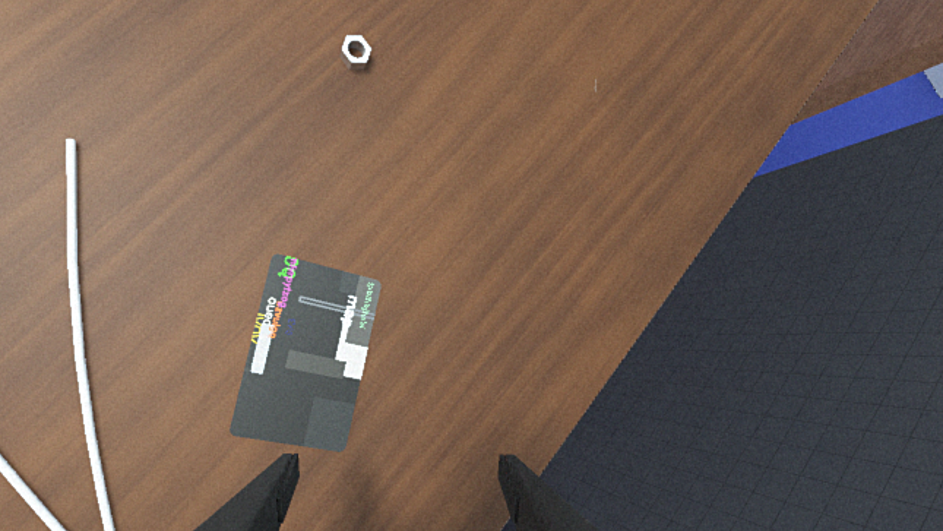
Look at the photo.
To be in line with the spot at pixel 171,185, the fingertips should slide 4 inches left.
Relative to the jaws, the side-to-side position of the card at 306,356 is 2 inches left.
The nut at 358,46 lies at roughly 9 inches from the camera.
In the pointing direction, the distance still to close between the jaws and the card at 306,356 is 3 inches.
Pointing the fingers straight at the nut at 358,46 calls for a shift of 1 inch left and 6 inches up.
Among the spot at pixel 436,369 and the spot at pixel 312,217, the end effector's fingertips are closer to the spot at pixel 436,369.
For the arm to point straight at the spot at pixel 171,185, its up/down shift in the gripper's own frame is 3 inches up.
